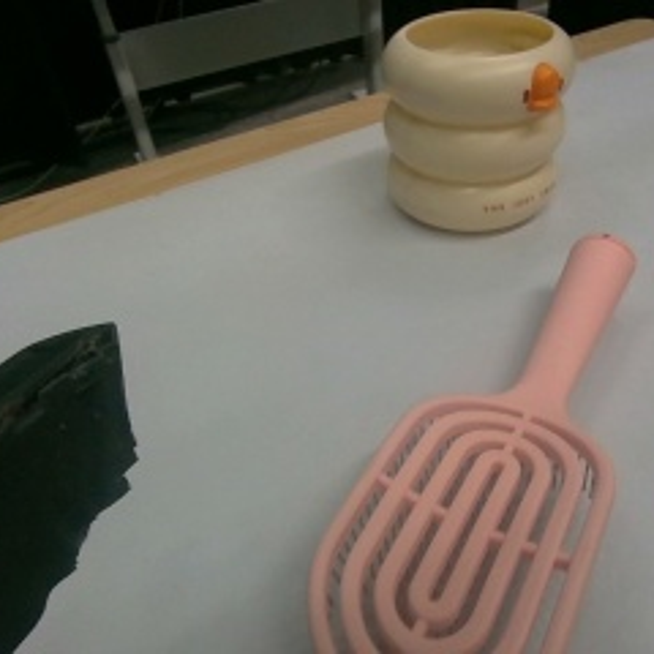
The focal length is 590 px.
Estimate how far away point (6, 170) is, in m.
1.69
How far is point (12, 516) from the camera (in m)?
0.06
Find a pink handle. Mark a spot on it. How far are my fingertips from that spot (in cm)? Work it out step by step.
Where the fingertips would meet: pixel (412, 366), depth ≈ 11.4 cm
Pink handle: pixel (600, 260), depth ≈ 26.8 cm
Ahead = object depth - fingertip depth = 26.8 - 11.4 = 15.4 cm
Right of the fingertips ≈ 9.8 cm
Down from the fingertips ≈ -3.8 cm
Distance = √(ahead² + right² + down²) = √(15.4² + 9.8² + (-3.8)²) = 18.6 cm
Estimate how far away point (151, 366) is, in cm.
28.7
